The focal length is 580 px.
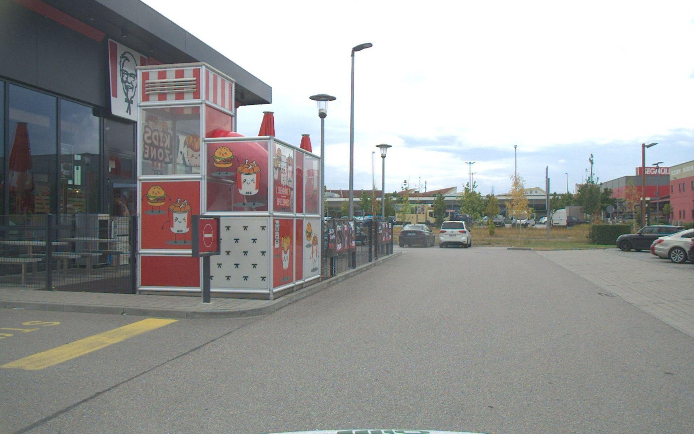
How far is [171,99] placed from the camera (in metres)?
9.88

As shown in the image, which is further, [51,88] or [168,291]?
[51,88]

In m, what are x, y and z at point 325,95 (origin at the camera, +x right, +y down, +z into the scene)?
(-0.65, -2.64, 13.74)

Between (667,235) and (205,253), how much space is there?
21349 mm

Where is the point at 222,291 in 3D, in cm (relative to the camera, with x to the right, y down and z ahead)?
(-215, 122, 963)

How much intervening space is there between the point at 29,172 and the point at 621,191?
66395mm

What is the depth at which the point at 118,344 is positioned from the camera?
676 centimetres

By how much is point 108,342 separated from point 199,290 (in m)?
2.92

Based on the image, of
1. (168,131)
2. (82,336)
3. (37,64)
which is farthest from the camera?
(37,64)

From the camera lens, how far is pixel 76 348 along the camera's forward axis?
6.43m

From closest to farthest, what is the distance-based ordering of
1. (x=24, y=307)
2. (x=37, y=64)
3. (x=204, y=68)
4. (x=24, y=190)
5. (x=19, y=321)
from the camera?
(x=19, y=321) → (x=24, y=307) → (x=204, y=68) → (x=37, y=64) → (x=24, y=190)

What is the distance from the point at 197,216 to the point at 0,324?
2.88 metres

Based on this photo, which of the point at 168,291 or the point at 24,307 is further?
the point at 168,291

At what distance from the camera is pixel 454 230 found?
36.1 m

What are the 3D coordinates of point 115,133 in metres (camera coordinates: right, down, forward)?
(-6.70, -2.14, 16.46)

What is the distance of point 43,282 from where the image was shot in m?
11.8

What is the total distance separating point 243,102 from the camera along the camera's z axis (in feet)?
80.8

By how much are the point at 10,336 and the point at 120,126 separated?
1071cm

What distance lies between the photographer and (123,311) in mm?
8490

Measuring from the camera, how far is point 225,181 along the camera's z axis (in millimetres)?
10460

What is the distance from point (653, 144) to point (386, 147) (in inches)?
823

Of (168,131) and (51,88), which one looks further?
(51,88)

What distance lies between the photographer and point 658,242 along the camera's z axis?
24.2 m
